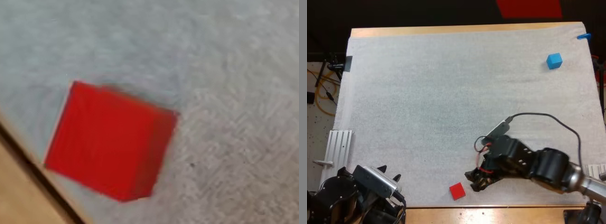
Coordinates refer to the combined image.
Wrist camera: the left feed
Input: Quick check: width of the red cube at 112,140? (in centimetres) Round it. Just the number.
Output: 5
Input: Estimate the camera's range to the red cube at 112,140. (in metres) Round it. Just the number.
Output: 0.29
